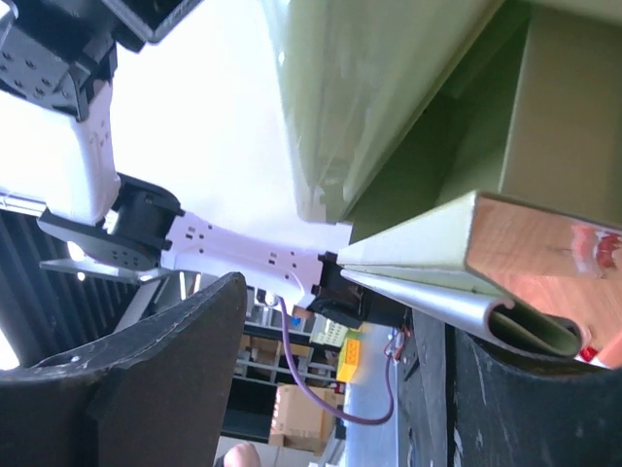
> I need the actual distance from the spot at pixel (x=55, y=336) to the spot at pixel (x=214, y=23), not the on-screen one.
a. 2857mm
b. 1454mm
a. 2857mm
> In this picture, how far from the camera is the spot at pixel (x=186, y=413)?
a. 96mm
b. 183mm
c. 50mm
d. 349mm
a. 96mm
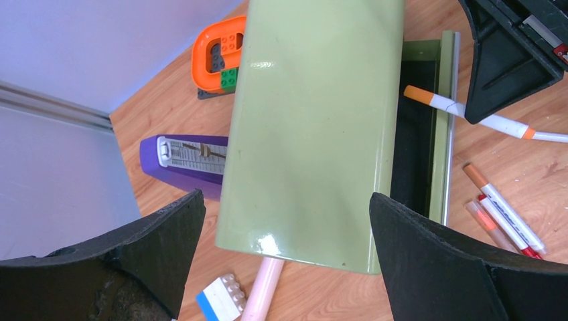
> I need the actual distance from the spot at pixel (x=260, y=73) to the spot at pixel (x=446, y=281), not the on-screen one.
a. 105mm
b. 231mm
b. 231mm
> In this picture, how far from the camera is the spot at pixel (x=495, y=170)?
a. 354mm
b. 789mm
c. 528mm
a. 354mm
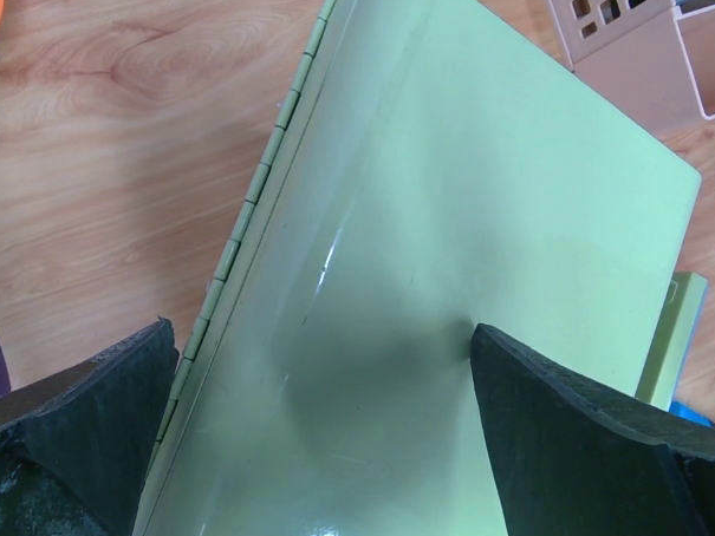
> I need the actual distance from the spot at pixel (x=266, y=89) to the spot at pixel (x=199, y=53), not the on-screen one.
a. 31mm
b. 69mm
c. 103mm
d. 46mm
d. 46mm
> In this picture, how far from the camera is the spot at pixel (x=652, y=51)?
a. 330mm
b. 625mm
a. 330mm
